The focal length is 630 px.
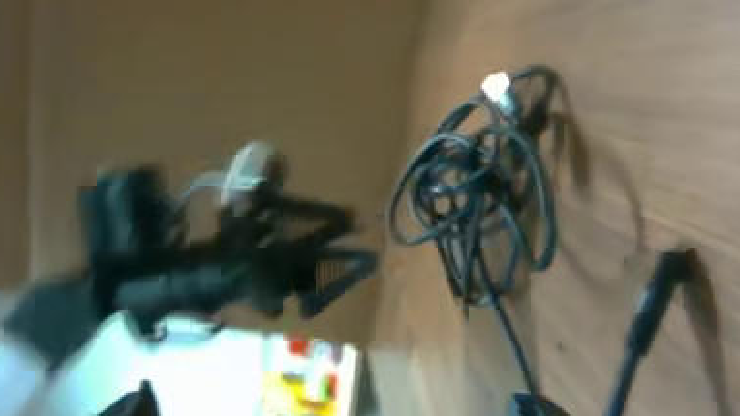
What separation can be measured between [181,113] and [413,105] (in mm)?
362

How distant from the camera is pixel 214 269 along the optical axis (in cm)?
47.4

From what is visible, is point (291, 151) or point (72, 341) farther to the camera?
point (291, 151)

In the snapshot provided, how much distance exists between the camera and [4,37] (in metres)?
0.930

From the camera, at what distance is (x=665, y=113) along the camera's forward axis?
10.29 inches

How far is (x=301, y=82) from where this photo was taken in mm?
963

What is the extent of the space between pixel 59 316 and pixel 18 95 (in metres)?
0.629

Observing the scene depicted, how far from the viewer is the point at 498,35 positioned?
1.675 feet

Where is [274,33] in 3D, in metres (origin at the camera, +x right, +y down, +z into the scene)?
(-0.147, -0.266, 0.944)

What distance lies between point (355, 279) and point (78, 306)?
221mm

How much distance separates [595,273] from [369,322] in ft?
2.600

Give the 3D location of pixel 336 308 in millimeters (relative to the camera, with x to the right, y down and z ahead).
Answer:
(-59, 170, 1068)

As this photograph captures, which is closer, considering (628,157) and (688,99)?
(688,99)

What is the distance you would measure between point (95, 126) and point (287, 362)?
1.750m

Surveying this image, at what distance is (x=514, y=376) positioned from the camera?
1.307ft

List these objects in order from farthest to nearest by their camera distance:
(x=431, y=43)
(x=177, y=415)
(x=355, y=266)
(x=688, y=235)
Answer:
1. (x=177, y=415)
2. (x=431, y=43)
3. (x=355, y=266)
4. (x=688, y=235)

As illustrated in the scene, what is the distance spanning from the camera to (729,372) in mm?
210

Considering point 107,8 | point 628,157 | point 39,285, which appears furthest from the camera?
point 107,8

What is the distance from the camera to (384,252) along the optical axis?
1.031 metres

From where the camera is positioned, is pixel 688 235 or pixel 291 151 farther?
pixel 291 151

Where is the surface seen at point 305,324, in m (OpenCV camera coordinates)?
(-0.112, 0.197, 1.071)

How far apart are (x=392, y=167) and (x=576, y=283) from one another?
2.265 feet

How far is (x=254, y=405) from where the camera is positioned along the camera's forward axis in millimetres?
2673
